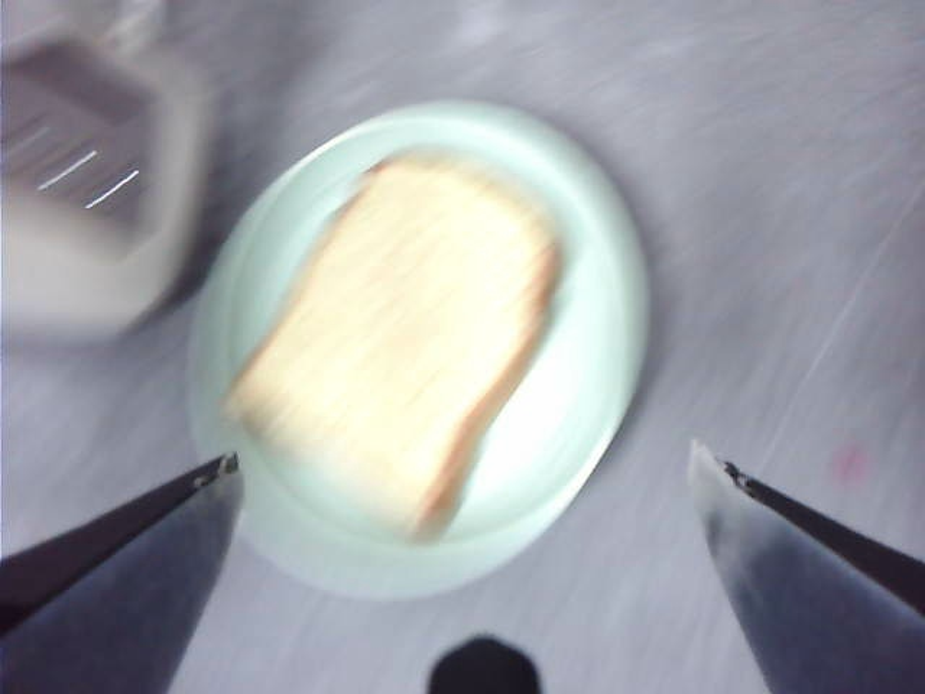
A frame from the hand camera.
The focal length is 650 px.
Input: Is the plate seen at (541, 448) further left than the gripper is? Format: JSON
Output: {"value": false}
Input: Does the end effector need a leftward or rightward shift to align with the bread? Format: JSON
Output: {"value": "left"}
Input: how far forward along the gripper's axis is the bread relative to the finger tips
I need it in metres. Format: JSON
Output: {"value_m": 0.136}
